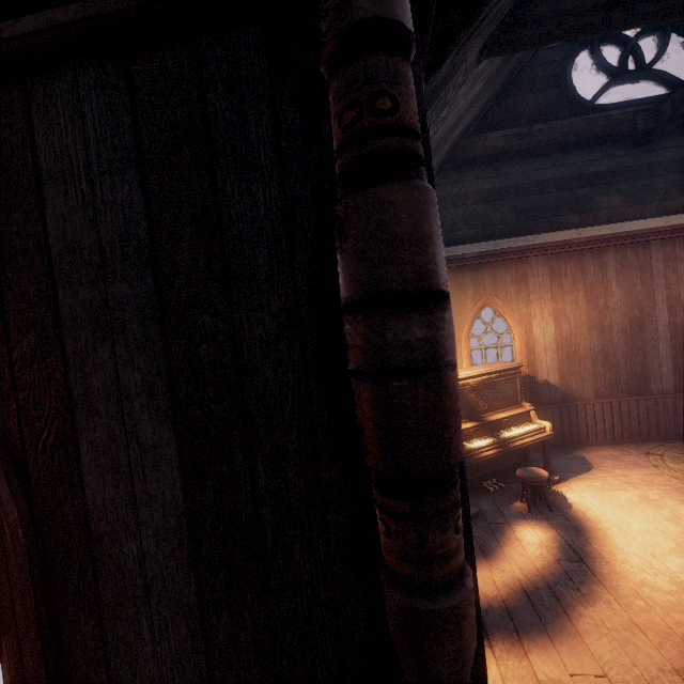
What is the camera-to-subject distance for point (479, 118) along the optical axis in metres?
6.26

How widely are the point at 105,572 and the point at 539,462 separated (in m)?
6.74

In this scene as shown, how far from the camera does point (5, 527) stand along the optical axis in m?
1.13

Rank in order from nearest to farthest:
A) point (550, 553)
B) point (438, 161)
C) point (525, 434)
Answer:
point (550, 553) < point (525, 434) < point (438, 161)

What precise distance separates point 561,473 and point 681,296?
4.11 m

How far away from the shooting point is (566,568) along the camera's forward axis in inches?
142

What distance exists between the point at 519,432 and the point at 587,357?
2.67 meters

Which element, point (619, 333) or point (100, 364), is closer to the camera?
point (100, 364)

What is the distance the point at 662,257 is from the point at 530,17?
5.19 metres

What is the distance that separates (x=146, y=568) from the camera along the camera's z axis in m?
1.17

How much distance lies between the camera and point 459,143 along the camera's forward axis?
20.2 feet

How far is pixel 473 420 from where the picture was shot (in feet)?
17.4

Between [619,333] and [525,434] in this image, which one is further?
[619,333]

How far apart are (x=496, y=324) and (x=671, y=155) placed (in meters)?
37.5

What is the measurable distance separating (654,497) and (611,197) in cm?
523

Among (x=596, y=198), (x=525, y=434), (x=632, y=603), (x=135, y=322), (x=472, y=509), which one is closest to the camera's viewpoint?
(x=135, y=322)

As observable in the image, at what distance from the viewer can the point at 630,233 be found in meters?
6.32

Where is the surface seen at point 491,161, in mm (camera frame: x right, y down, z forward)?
(2902, -3505, 6656)

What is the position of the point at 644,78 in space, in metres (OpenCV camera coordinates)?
(5.61, -4.87, 6.33)

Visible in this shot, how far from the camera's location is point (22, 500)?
1201 millimetres

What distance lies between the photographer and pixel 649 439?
6.49m

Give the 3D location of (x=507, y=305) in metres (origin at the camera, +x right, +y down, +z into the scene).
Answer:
(3.24, -0.72, 6.71)
